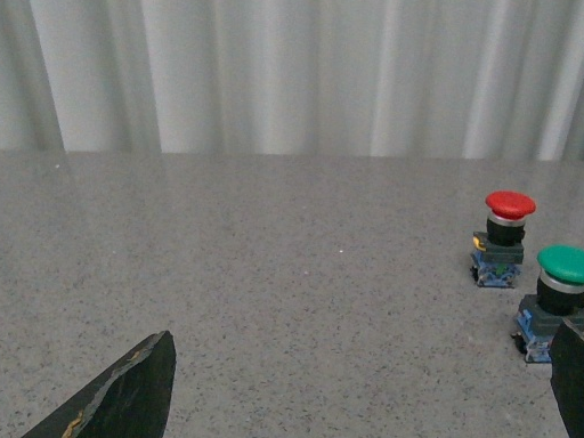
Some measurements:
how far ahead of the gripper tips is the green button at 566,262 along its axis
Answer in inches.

Around 6.3 in.

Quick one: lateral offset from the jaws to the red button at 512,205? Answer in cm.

Right by 14.5 cm.

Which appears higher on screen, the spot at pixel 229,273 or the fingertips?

The spot at pixel 229,273.

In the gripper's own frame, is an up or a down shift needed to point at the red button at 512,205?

Down.

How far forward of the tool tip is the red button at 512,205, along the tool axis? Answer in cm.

Around 24.1 cm.

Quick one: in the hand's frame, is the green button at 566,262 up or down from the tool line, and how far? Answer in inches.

Down by 3.1 in.

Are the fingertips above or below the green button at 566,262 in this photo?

Below.

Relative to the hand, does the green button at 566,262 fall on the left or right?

Right.

